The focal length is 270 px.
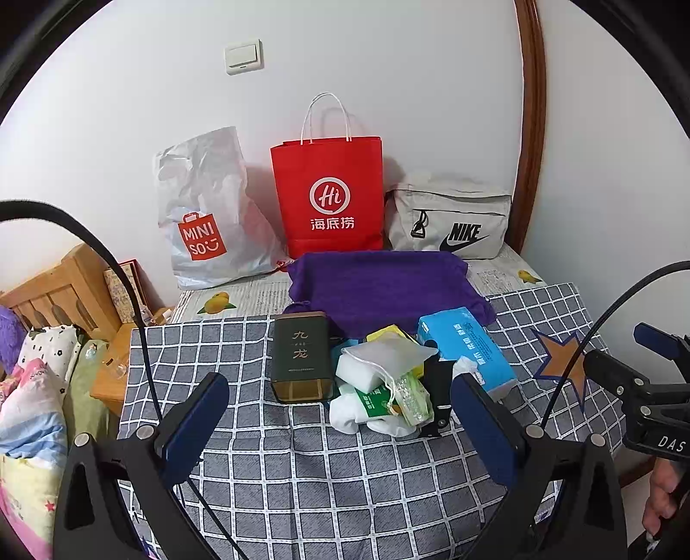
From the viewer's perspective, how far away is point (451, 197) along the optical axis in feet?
1.79

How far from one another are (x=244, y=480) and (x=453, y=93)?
904mm

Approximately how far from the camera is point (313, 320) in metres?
0.39

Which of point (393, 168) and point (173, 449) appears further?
point (393, 168)

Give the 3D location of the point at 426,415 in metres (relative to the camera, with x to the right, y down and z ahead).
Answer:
(0.098, 0.132, 0.271)

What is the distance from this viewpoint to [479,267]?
585mm

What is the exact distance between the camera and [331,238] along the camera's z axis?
1.948 feet

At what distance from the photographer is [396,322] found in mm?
423

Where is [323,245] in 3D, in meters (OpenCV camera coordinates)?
(-0.039, -0.126, 0.607)

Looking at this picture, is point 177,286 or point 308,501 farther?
point 177,286

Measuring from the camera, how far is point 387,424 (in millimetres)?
282

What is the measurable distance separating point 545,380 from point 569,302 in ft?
0.84

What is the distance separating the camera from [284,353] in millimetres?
338

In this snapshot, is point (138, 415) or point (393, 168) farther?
point (393, 168)

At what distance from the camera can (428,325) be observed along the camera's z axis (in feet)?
1.24

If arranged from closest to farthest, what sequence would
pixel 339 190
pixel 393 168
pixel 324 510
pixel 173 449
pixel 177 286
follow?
pixel 173 449 < pixel 324 510 < pixel 339 190 < pixel 393 168 < pixel 177 286

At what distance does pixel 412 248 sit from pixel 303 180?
28.5 cm

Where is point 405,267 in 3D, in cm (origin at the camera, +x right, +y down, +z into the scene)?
(14.3, -7.2, 57.2)

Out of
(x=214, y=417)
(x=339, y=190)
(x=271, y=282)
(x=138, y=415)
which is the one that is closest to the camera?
(x=214, y=417)

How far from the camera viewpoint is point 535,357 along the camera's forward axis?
0.36m

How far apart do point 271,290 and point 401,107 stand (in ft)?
1.80

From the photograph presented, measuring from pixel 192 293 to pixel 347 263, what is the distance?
1.201ft

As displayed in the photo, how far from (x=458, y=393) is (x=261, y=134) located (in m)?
0.66
